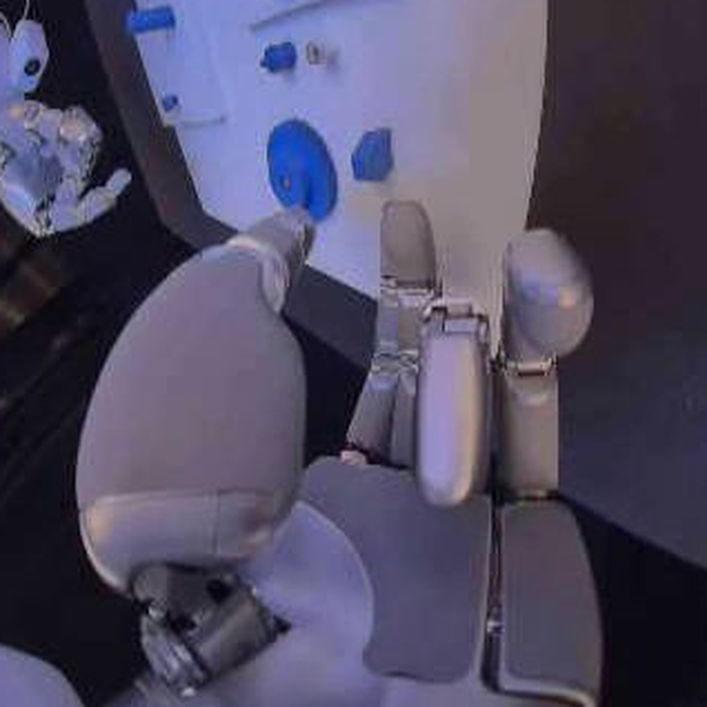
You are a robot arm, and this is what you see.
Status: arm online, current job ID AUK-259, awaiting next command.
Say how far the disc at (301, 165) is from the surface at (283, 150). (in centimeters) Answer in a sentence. It comes to 1.7 cm.
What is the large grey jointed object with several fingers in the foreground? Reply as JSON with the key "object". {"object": "robot hand"}
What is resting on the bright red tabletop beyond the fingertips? The surface beyond the fingertips is white rather than red, and several blue parts are resting on it.
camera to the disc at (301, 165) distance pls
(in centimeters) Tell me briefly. About 17.1 cm.
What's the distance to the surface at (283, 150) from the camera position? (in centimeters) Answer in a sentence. That's 17.2 cm.
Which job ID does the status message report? AUK-259
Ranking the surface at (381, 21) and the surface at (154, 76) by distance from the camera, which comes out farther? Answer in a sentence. The farther one is the surface at (154, 76).
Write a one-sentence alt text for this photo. A grey robotic hand reaches toward a white surface with several small blue parts on it.
